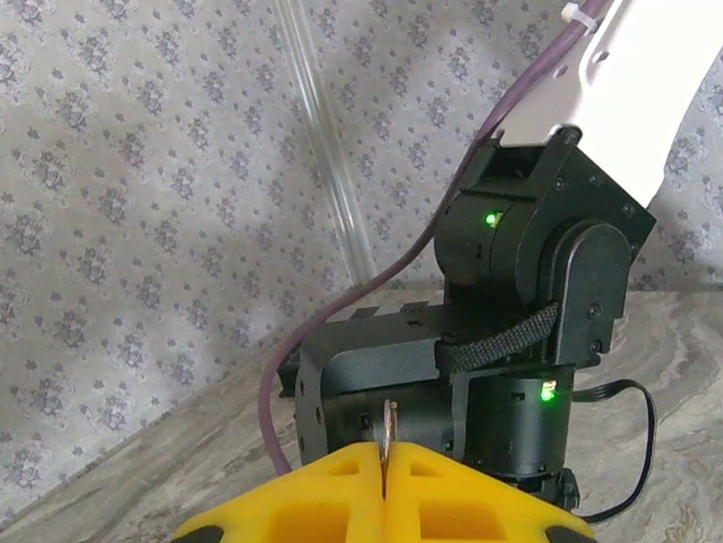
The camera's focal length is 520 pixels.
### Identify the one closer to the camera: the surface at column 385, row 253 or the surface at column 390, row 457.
The surface at column 385, row 253 and the surface at column 390, row 457 differ in depth, and the closer of them is the surface at column 390, row 457.

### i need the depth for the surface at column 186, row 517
From the lens, the surface at column 186, row 517 is about 50.6cm away.

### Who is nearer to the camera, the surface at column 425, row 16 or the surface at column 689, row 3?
Comparing the surface at column 425, row 16 and the surface at column 689, row 3, the smaller distance from the camera belongs to the surface at column 689, row 3.

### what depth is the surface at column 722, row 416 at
By my estimate, the surface at column 722, row 416 is 43.5cm from the camera.

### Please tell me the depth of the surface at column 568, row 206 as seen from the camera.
Measured from the camera, the surface at column 568, row 206 is 19.5cm away.

